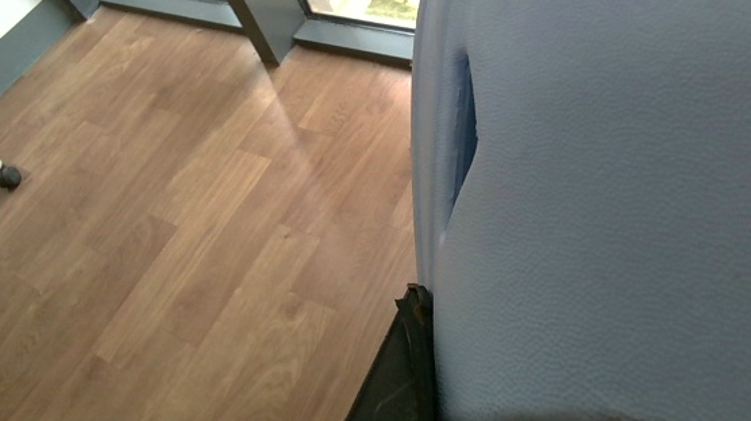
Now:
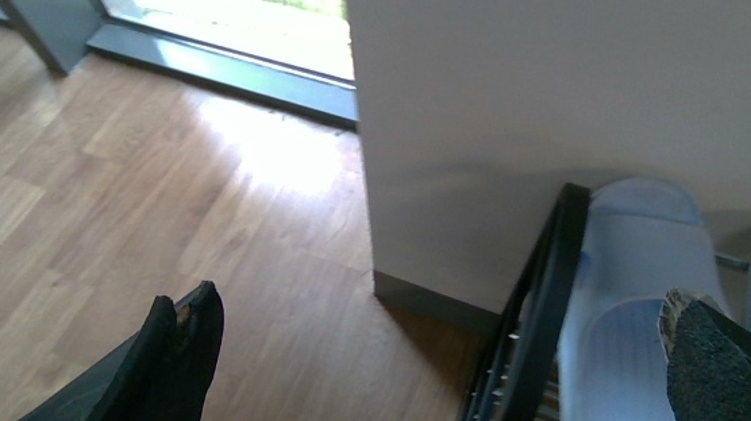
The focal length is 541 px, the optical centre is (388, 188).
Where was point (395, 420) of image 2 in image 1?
hidden
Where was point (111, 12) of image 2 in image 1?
[312, 9]
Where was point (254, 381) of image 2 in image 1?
hidden
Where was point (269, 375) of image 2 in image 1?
hidden
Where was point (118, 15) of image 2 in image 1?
[318, 11]
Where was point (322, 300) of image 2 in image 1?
hidden
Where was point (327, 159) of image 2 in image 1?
hidden
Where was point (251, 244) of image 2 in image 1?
hidden
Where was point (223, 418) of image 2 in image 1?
hidden
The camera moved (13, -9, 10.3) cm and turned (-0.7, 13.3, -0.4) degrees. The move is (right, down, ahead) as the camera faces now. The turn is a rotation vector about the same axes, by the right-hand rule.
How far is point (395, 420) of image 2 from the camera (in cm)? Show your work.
In image 1: hidden, so can't triangulate
Estimated depth ≈ 79.4 cm
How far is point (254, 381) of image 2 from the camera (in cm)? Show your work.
In image 1: hidden, so can't triangulate
Estimated depth ≈ 83.0 cm
